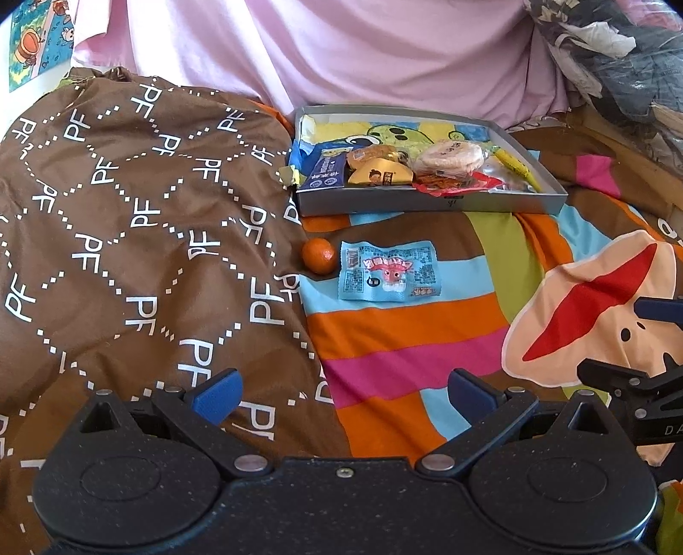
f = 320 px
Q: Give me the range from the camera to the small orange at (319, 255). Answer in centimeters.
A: 29.6cm
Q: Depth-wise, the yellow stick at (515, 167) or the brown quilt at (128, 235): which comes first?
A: the brown quilt
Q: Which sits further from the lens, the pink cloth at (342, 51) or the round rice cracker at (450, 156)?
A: the pink cloth
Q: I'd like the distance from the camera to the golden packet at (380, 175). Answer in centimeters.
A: 29.9cm
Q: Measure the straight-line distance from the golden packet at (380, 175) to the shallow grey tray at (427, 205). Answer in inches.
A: 2.8in
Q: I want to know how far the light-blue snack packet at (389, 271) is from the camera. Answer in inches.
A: 11.0in
